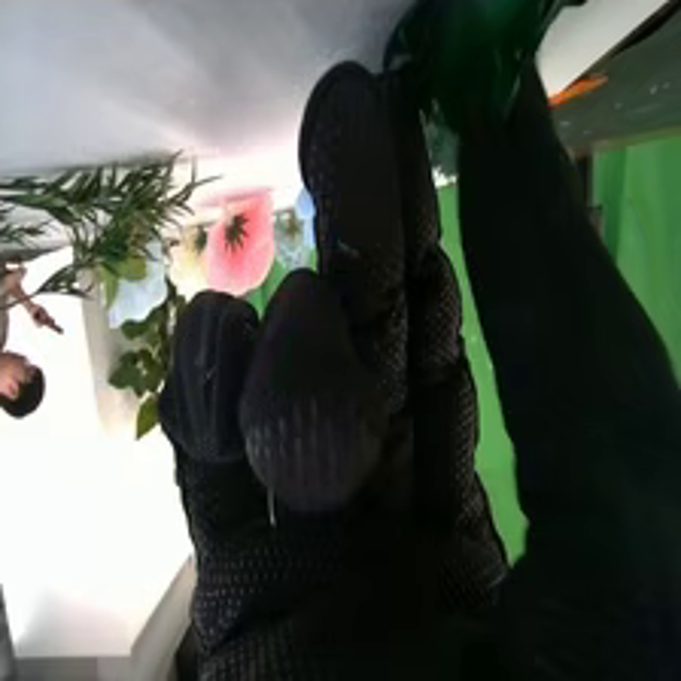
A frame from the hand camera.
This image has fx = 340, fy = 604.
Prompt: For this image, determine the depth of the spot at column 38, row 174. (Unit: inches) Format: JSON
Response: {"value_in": 4.6}

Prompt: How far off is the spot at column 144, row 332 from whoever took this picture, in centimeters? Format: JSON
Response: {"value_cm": 267.9}

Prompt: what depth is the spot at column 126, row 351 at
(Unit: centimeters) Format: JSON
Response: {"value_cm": 265.1}

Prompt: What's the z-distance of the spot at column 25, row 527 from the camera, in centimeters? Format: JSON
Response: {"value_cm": 259.8}

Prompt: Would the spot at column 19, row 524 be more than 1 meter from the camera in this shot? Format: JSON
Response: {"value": true}

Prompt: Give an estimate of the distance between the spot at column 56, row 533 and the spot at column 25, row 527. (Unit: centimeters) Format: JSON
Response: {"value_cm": 24.2}

